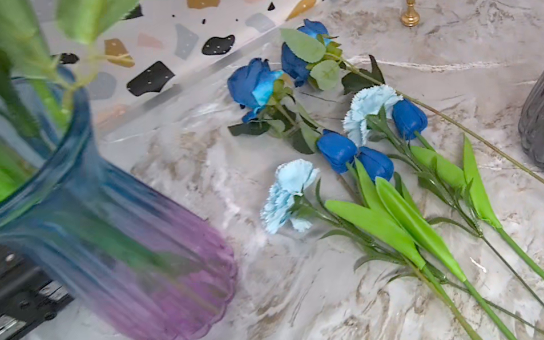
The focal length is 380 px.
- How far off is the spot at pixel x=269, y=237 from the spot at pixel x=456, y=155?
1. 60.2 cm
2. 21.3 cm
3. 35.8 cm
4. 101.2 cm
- 2
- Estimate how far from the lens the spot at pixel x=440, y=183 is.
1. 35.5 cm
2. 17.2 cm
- 1
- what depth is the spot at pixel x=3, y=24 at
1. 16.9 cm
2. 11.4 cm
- 1
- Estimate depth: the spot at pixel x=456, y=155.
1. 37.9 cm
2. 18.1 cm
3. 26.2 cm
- 1
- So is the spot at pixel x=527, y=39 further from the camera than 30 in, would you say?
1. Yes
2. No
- 2
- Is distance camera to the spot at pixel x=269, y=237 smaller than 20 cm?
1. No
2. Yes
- 1
